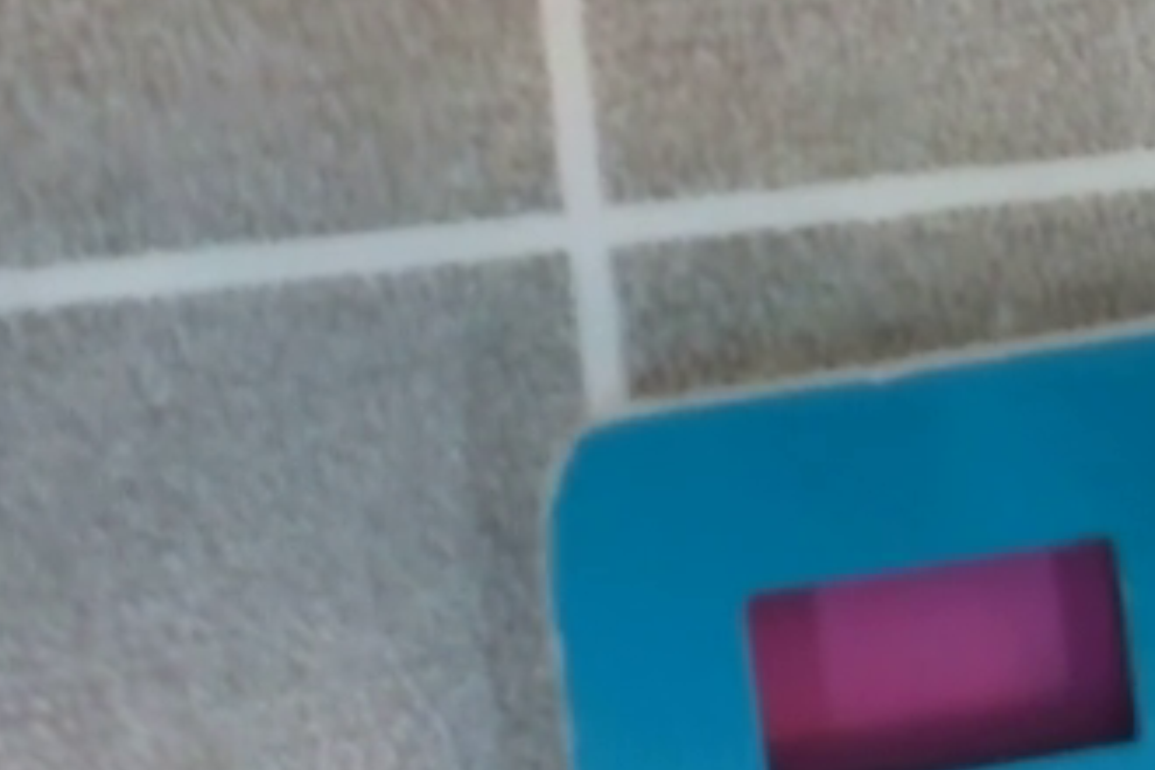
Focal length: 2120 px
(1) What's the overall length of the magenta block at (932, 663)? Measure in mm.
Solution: 25 mm
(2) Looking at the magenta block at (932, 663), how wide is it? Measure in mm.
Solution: 14 mm
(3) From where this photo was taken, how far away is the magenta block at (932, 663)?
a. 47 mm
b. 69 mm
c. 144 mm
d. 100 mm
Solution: c
